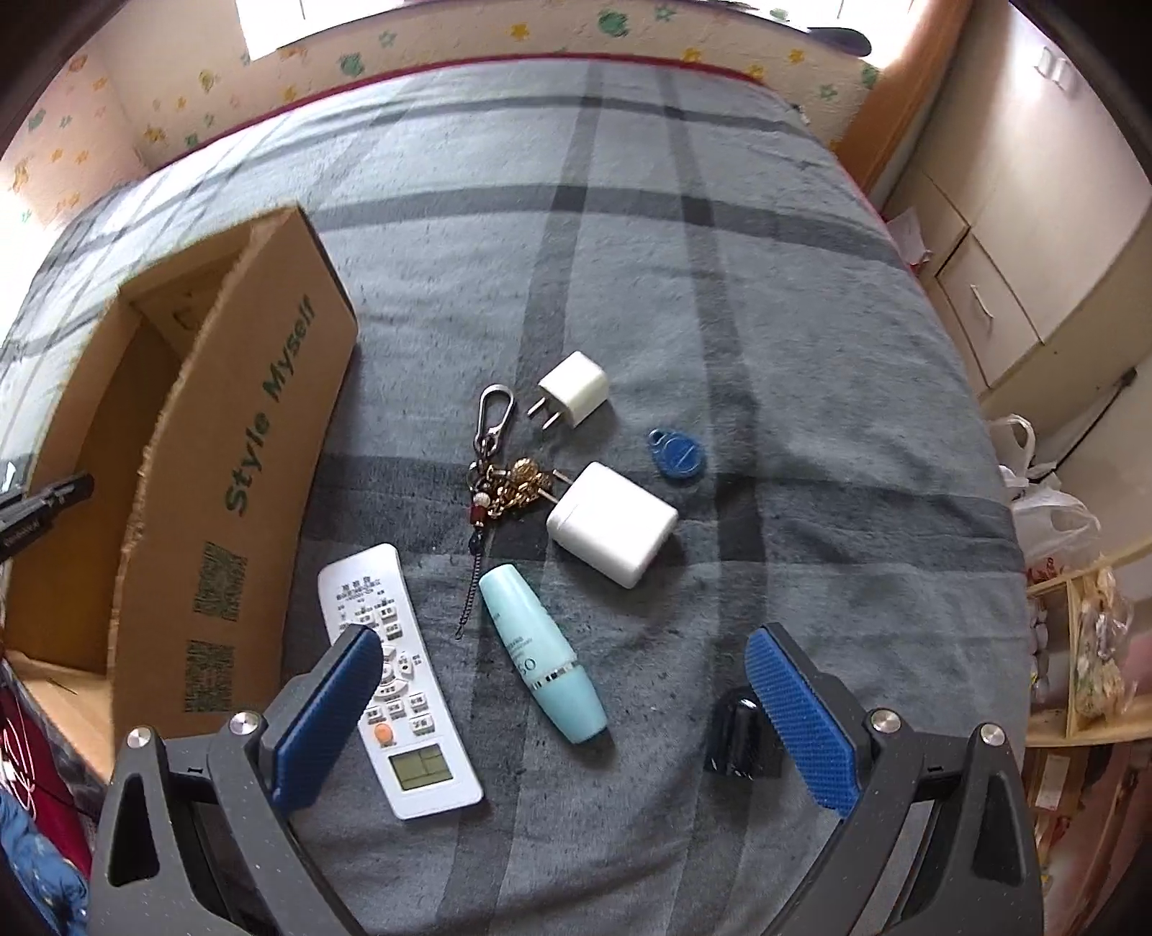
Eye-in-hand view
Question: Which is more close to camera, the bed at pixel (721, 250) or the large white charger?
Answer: The large white charger.

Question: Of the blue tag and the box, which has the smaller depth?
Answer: The box.

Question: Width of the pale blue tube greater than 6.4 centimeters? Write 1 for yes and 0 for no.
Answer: 0

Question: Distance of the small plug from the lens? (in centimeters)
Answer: Approx. 23.5 centimeters.

